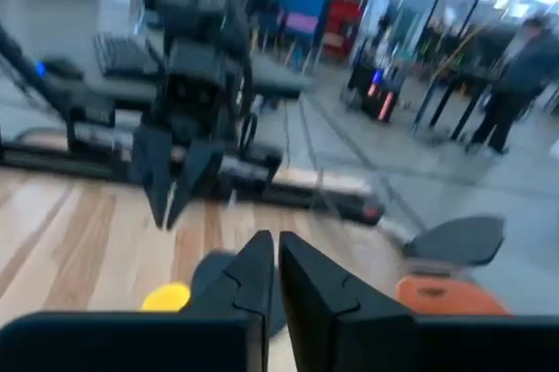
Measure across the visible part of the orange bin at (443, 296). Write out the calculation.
Actual size ≈ 13.1 cm
Opposite edges: (396, 293), (496, 299)
Size in pixels = √((496 − 396)² + (299 − 293)²) = 100 px
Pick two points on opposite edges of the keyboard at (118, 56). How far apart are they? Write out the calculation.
Actual size ≈ 15.7 cm
Opposite edges: (96, 55), (153, 59)
Size in pixels = √((153 − 96)² + (59 − 55)²) = 57 px
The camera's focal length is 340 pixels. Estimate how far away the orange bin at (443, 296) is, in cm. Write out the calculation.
Distance from the camera = focal length × actual size ÷ size in pixels = 340 × 13.1 ÷ 100 = 44.5 cm
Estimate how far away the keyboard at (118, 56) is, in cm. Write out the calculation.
Distance from the camera = focal length × actual size ÷ size in pixels = 340 × 15.7 ÷ 57 = 93.6 cm
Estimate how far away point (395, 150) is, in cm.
397.2
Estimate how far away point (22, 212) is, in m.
0.483
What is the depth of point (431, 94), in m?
4.822
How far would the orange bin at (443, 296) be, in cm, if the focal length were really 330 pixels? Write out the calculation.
Distance from the camera = focal length × actual size ÷ size in pixels = 330 × 13.1 ÷ 100 = 43.2 cm
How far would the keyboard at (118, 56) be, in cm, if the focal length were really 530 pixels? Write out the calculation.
Distance from the camera = focal length × actual size ÷ size in pixels = 530 × 15.7 ÷ 57 = 146.0 cm
